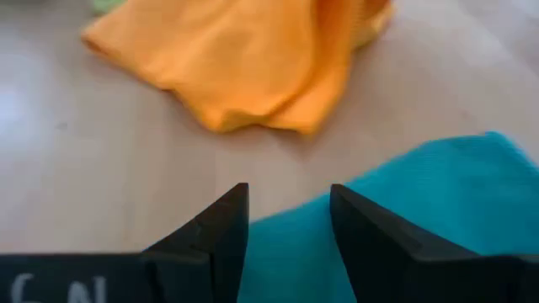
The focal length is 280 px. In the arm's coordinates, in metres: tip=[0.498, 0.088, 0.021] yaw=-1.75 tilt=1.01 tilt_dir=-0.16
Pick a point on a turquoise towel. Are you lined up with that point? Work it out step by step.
Turquoise towel: pixel (459, 185)
Where the gripper would land if lowered vertically: (295, 221)
Error right in the image ≈ 0.082 m
Error up in the image ≈ 0.017 m
Image right, in the arm's axes = (cos(yaw), sin(yaw)) = (cos(-1.75), sin(-1.75)) = (-0.178, -0.984)
Image up, in the arm's axes = (-sin(yaw), cos(yaw)) = (0.984, -0.178)
Move = error right × image right + error up × image up = 0.082 × (-0.178, -0.984) + 0.017 × (0.984, -0.178) = (0.002, -0.084) m
Target = tip + move = (0.498, 0.088) + (0.002, -0.084) = (0.500, 0.004) m
Length of the move = √(0.002² + (-0.084)²) = 0.084 m
Lined up (within 0.02 m)? 0.084 ≥ 0.02, so no
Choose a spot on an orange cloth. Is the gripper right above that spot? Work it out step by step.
Orange cloth: pixel (248, 57)
Where the gripper would land if lowered vertically: (295, 221)
Error right in the image ≈ -0.025 m
Error up in the image ≈ 0.104 m
Image right, in the arm's axes = (cos(yaw), sin(yaw)) = (cos(-1.75), sin(-1.75)) = (-0.178, -0.984)
Image up, in the arm's axes = (-sin(yaw), cos(yaw)) = (0.984, -0.178)
Move = error right × image right + error up × image up = -0.025 × (-0.178, -0.984) + 0.104 × (0.984, -0.178) = (0.107, 0.006) m
Target = tip + move = (0.498, 0.088) + (0.107, 0.006) = (0.605, 0.094) m
Length of the move = √(0.107² + 0.006²) = 0.107 m
Lined up (within 0.02 m)? 0.107 ≥ 0.02, so no
